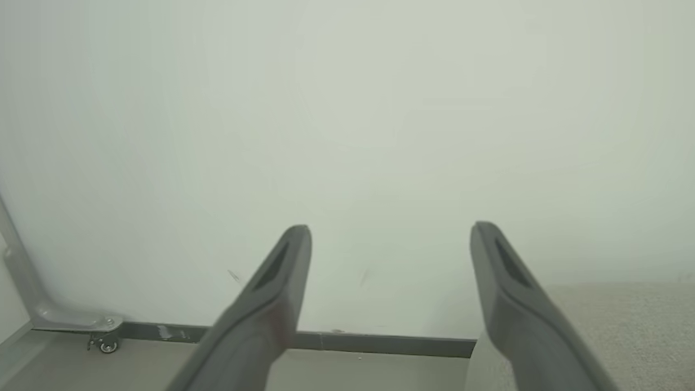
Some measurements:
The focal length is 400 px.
Input: Between pixel x=656, y=140 and pixel x=106, y=0, how much farther out is the latter? In cm, please. Tell me briefly.
Output: The gap is 11.0 centimetres.
Input: Between pixel x=527, y=71 and pixel x=222, y=121, how much farther out is the latter? In cm, please. Tell me briefly.
Output: The gap is 13.7 centimetres.
Input: Pixel x=332, y=86: less than 40 centimetres from camera? Write 1 for yes and 0 for no.
Output: 0
